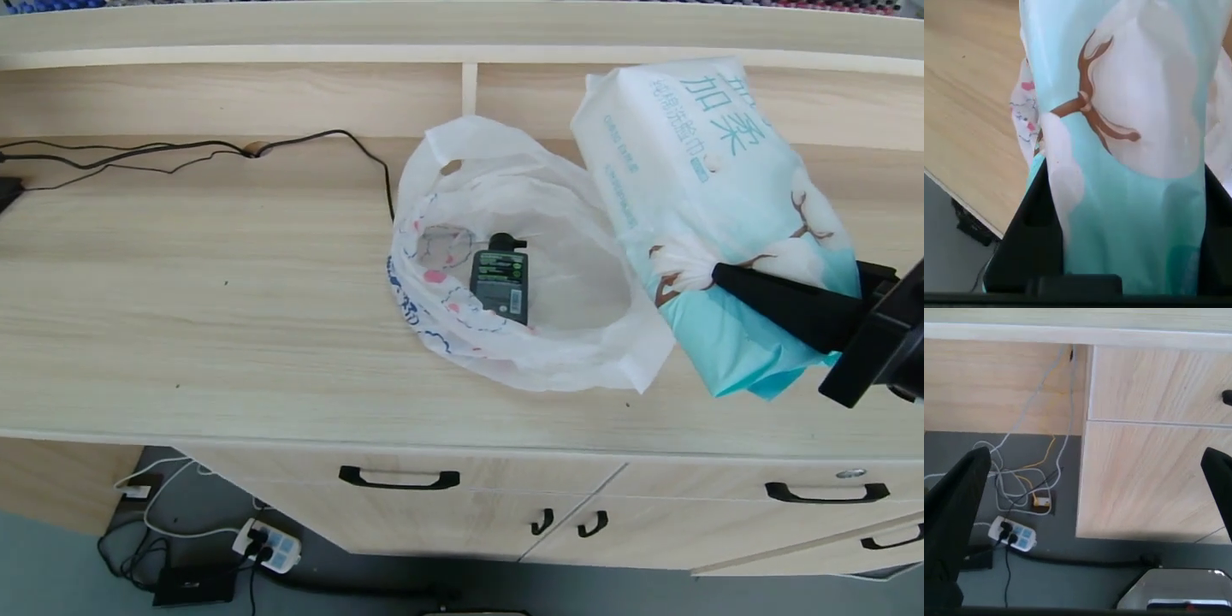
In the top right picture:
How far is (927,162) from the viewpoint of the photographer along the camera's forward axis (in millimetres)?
419

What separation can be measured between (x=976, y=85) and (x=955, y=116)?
0.070 metres

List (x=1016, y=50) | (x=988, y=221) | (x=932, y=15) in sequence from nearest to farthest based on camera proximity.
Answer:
(x=988, y=221)
(x=1016, y=50)
(x=932, y=15)

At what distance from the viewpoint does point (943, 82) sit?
1.724 ft

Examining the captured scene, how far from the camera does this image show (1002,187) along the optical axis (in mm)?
362

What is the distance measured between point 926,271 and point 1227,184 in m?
1.462

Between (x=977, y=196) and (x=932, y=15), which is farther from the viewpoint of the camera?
(x=932, y=15)

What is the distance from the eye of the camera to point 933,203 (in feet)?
5.026

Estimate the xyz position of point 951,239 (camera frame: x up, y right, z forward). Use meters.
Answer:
(-0.410, -0.605, 1.388)

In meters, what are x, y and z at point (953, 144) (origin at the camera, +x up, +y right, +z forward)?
(0.015, -0.184, 0.427)

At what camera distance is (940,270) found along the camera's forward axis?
1314mm

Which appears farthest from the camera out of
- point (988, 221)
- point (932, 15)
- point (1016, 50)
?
point (932, 15)

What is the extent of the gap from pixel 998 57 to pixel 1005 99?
12.4 cm

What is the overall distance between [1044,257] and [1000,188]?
0.303 m

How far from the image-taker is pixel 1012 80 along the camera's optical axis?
485mm

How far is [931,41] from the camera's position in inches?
24.89

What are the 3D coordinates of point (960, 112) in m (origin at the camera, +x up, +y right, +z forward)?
(0.067, -0.190, 0.466)

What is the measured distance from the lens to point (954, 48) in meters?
0.593

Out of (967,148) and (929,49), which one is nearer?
(967,148)

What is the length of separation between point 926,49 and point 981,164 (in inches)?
14.84

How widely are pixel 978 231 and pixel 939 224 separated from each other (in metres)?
0.252

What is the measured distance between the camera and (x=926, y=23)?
2.294 ft

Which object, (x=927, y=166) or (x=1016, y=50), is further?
(x=1016, y=50)
